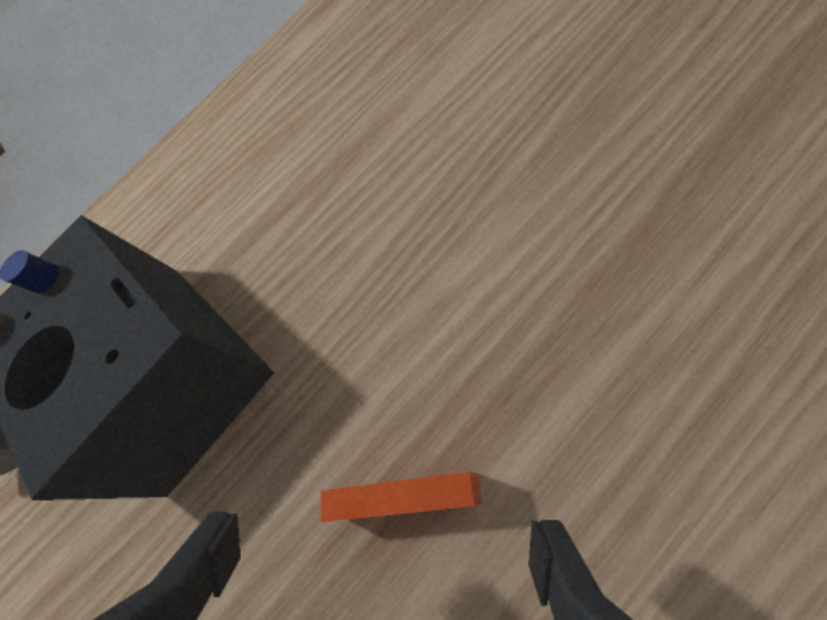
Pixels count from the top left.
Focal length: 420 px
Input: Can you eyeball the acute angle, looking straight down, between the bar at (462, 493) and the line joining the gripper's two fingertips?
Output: 7°.
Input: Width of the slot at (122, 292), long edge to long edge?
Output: 5mm.
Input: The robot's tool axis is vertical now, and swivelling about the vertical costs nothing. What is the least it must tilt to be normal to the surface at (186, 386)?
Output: 90°.
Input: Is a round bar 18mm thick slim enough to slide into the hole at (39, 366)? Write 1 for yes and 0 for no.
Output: 1
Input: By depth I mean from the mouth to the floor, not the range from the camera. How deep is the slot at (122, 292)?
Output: 6mm.
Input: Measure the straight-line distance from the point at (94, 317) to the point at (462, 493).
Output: 176mm.
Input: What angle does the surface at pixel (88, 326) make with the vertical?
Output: 90°.
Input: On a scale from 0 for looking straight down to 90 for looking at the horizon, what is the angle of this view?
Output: 28°.
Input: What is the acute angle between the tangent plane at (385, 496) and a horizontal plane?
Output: 0°.
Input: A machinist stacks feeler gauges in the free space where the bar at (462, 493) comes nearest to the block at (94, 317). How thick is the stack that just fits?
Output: 72mm.
